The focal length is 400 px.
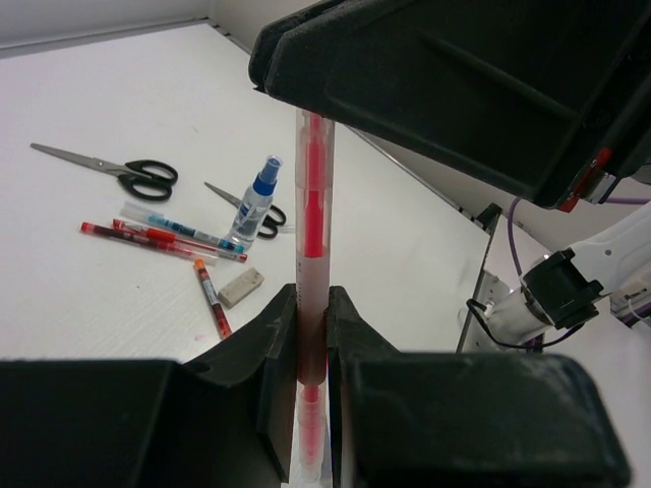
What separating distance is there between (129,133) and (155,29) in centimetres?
32.0

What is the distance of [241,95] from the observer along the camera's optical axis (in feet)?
2.222

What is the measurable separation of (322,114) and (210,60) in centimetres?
72.1

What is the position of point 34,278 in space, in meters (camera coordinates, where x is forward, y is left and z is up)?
(0.358, 0.268, -0.026)

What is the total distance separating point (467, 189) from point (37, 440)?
825 millimetres

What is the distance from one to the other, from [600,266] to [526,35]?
0.424 metres

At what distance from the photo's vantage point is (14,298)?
34.1cm

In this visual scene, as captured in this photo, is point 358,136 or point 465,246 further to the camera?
point 358,136

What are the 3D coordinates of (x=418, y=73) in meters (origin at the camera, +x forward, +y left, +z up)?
(0.088, -0.020, 0.039)

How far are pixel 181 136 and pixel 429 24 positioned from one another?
1.744ft

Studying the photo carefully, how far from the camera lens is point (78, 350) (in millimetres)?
338

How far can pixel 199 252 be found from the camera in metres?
0.449

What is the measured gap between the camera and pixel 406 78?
8.7 cm

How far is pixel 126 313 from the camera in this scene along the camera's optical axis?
37.4cm

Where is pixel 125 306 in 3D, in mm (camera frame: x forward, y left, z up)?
(378, 194, -55)

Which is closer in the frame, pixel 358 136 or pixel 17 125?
pixel 17 125

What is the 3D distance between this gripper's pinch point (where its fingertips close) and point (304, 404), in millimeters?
39

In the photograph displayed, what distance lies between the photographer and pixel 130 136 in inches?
20.12

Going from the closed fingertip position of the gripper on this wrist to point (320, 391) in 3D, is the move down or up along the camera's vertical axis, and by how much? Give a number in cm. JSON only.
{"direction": "down", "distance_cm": 3.1}

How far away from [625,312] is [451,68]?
2.908 ft

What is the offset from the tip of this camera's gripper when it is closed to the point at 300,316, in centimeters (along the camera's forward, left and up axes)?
(-3.0, 0.2, -0.4)

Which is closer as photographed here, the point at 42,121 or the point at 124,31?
the point at 42,121

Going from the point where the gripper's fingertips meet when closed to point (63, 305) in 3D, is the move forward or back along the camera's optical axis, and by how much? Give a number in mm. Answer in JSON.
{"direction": "forward", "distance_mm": 205}

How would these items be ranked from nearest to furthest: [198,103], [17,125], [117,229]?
1. [117,229]
2. [17,125]
3. [198,103]

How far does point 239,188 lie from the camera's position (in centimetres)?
54.0

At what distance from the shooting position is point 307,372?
0.128m

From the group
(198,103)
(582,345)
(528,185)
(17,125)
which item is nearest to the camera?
(528,185)
